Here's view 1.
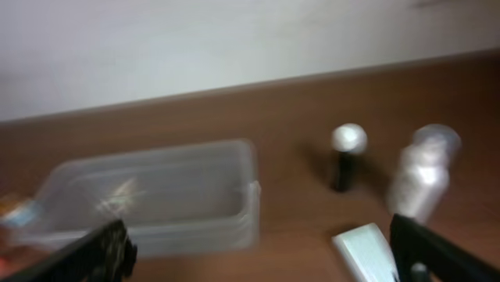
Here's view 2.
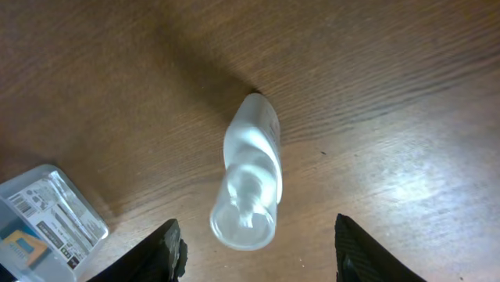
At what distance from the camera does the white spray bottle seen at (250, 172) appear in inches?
5.2in.
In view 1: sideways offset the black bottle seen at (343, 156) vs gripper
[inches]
Right 5.0in.
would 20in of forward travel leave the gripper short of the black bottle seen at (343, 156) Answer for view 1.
No.
